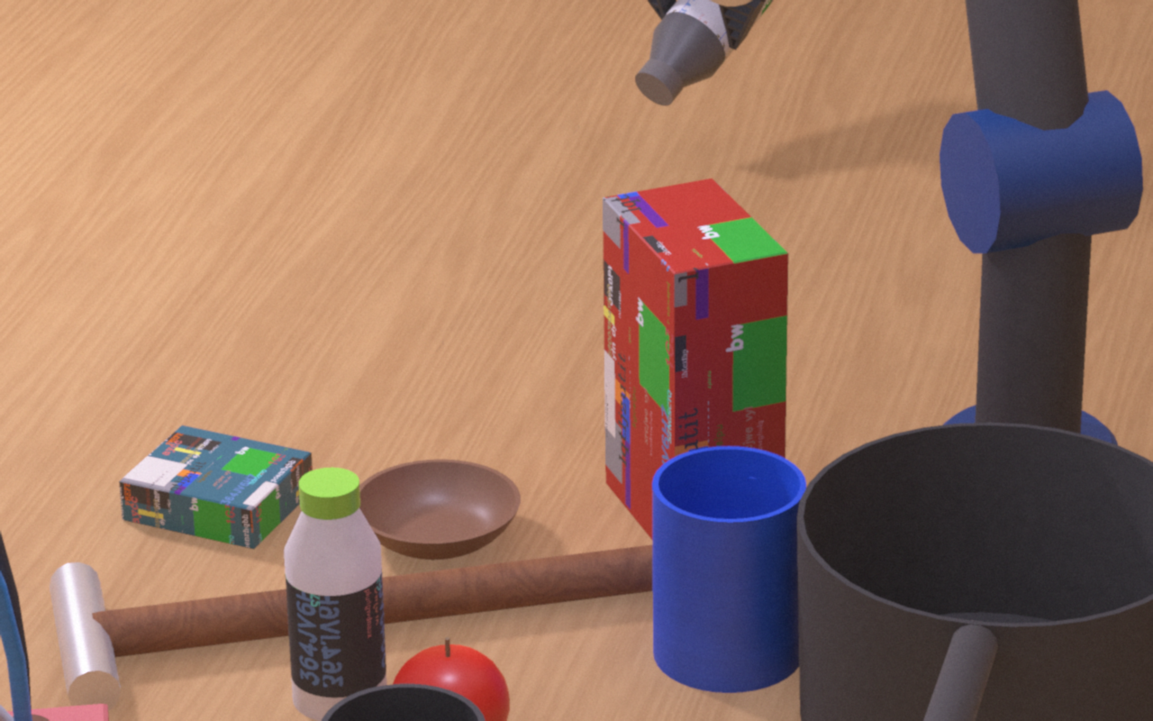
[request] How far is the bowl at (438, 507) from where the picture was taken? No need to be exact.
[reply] approx. 7 ft
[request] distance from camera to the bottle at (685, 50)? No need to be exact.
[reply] approx. 8 ft
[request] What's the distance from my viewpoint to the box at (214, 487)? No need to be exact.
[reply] approx. 7 ft
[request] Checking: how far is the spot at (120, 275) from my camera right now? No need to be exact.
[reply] approx. 8 ft
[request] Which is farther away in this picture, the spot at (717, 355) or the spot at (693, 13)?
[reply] the spot at (693, 13)
